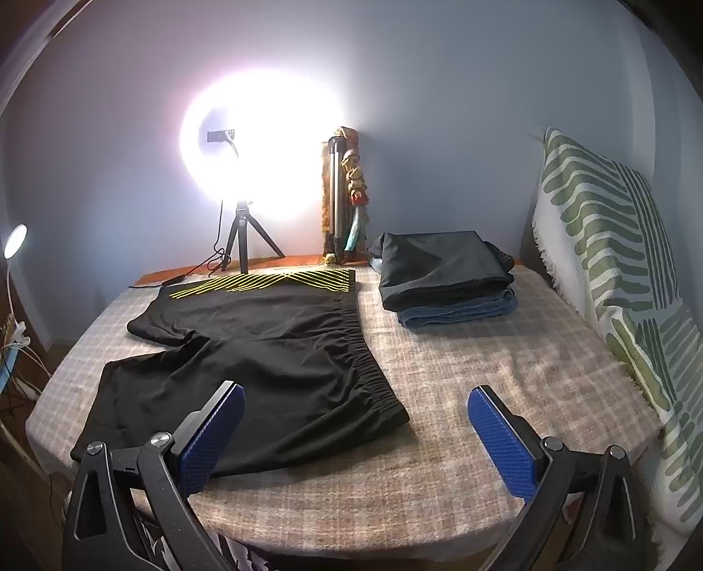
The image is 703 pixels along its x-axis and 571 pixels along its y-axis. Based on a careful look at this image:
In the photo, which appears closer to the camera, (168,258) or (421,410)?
(421,410)

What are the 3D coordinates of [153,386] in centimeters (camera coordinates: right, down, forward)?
(-27.8, 10.9, 31.4)

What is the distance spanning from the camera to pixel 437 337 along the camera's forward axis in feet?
1.334

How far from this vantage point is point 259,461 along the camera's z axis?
0.239 m

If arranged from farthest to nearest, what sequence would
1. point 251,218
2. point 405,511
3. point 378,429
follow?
1. point 251,218
2. point 378,429
3. point 405,511

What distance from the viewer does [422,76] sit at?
47.3 cm

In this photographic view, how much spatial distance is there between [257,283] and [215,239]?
22.2cm

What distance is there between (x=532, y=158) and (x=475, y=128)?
0.205 meters

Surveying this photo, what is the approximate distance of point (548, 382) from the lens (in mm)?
312

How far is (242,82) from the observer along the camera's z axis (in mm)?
413

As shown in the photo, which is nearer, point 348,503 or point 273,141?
point 348,503

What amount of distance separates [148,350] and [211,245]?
361 mm

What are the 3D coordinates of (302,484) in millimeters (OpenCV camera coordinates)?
(-45, 168, 229)

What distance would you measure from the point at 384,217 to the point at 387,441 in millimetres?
543

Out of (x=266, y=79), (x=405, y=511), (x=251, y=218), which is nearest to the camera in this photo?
(x=405, y=511)

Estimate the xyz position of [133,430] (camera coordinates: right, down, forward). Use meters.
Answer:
(-0.261, 0.146, 0.237)

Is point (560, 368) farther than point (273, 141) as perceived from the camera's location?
No

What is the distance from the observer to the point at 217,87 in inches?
15.90

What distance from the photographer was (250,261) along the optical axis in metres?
0.686

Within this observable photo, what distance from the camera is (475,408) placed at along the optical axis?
4.00 inches

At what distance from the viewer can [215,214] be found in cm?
61.3

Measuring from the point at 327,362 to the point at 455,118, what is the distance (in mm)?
638

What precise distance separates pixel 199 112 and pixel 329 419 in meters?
0.654
